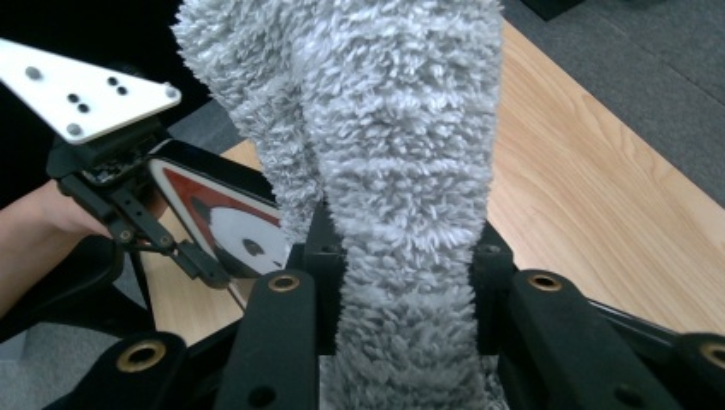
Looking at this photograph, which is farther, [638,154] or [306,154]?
[638,154]

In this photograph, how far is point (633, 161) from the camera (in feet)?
1.30

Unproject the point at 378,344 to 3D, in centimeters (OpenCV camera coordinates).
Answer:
(0.4, 2.9, 7.6)

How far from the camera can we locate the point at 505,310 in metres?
0.07

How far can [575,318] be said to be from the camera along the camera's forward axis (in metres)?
0.06

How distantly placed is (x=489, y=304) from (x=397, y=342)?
0.02m

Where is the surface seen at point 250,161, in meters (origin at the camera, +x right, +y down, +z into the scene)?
(-0.157, -0.061, 0.525)

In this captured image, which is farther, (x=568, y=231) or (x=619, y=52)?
(x=619, y=52)

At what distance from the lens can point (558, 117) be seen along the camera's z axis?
43.7 centimetres

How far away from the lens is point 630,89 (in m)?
1.14

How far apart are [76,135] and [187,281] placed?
327 mm

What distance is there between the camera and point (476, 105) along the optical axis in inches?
2.78

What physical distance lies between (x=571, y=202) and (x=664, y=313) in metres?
0.13

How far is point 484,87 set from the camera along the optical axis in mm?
70

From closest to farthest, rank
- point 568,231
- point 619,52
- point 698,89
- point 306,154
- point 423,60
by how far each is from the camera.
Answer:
1. point 423,60
2. point 306,154
3. point 568,231
4. point 698,89
5. point 619,52

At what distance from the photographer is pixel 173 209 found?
20.0 cm

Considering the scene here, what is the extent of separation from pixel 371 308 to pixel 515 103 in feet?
1.48

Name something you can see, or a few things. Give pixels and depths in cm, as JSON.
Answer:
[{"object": "board", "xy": [221, 222], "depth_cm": 17.9}, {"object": "cloth", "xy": [385, 146], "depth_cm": 7.1}]
